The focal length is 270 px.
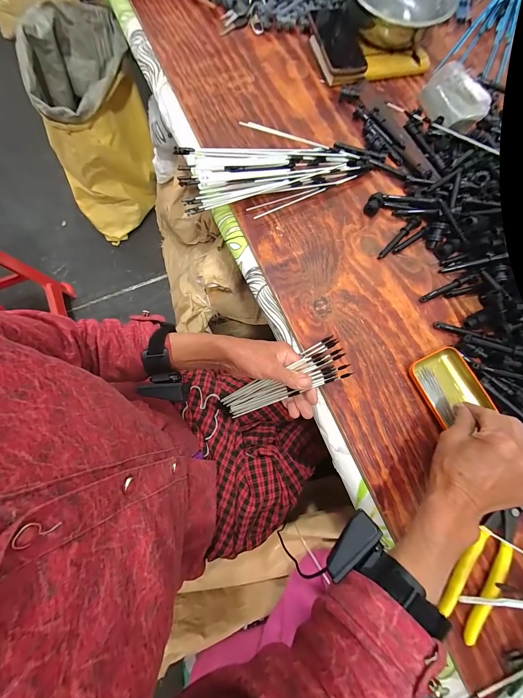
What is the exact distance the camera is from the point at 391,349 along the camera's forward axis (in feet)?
1.30

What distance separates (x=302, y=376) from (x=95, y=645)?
284mm

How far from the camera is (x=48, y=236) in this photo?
130.0 centimetres

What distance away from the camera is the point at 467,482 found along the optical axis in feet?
0.89

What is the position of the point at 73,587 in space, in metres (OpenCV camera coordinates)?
(-0.102, 0.129, 0.146)

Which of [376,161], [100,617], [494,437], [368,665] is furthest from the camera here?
[376,161]

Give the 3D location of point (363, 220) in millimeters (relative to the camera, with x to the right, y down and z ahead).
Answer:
(174, -219, 460)

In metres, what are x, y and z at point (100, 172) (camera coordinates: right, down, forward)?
(-0.627, -0.688, 1.052)

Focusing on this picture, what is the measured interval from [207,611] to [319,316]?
0.73 m

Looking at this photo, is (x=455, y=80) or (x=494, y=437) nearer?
(x=494, y=437)

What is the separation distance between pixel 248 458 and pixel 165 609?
0.999 ft

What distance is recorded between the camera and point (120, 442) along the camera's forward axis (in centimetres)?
22.8

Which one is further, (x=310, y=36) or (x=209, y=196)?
(x=310, y=36)

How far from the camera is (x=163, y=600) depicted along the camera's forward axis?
0.651 ft

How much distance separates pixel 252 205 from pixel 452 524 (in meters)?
0.49

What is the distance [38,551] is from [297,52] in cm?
86.9

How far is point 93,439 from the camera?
0.671 feet

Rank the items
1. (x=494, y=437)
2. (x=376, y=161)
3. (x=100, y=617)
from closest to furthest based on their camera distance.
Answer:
(x=100, y=617), (x=494, y=437), (x=376, y=161)

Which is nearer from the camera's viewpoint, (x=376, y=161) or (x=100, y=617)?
(x=100, y=617)

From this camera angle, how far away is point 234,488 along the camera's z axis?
1.568 ft

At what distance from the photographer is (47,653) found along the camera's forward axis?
0.13 m

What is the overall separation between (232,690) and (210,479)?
0.23 meters

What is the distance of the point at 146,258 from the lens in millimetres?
1328
